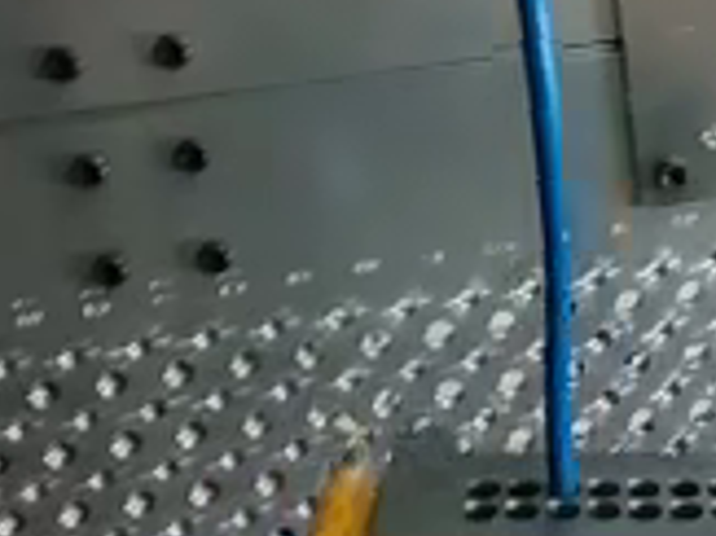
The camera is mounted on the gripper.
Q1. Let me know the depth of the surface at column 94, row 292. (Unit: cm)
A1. roughly 41.5 centimetres

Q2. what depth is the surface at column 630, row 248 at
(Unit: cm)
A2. roughly 40.3 centimetres

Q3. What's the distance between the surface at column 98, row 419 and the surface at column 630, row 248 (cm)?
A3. roughly 17.2 centimetres

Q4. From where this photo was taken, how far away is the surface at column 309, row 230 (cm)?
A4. roughly 40.7 centimetres

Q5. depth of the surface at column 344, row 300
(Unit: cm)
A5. roughly 41.2 centimetres

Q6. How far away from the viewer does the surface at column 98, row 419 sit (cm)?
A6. roughly 42.5 centimetres

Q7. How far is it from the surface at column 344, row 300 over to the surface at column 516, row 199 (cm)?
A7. roughly 6.1 centimetres

